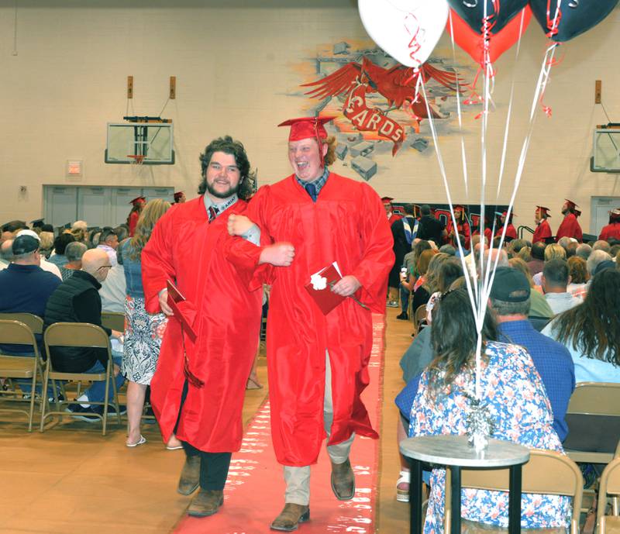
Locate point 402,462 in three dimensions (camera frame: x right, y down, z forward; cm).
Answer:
(46, 97, 417)

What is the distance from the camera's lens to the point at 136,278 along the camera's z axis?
17.0ft

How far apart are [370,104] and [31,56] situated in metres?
7.30

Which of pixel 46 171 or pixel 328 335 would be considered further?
pixel 46 171

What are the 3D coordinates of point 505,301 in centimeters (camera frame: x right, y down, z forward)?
(74, 13, 321)

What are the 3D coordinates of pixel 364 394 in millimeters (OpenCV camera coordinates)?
(446, 1043, 6887)

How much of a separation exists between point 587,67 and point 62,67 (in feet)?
35.7

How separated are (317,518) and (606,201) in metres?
14.7

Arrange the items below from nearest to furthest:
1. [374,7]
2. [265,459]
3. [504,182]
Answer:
[374,7], [265,459], [504,182]

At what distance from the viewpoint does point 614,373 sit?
392cm

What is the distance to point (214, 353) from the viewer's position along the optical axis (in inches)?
154

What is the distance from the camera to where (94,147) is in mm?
17922

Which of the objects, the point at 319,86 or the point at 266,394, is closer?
the point at 266,394

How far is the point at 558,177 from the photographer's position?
17.1 metres

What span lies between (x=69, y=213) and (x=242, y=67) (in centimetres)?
487

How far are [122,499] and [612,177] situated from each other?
14863mm

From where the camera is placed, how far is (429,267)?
6.51 m

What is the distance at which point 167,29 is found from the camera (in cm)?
1772

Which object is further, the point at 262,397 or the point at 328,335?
the point at 262,397

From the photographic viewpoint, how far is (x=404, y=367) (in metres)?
4.03

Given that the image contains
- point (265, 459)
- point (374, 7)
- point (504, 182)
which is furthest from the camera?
point (504, 182)

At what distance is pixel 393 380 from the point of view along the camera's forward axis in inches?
296

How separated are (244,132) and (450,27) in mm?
14068
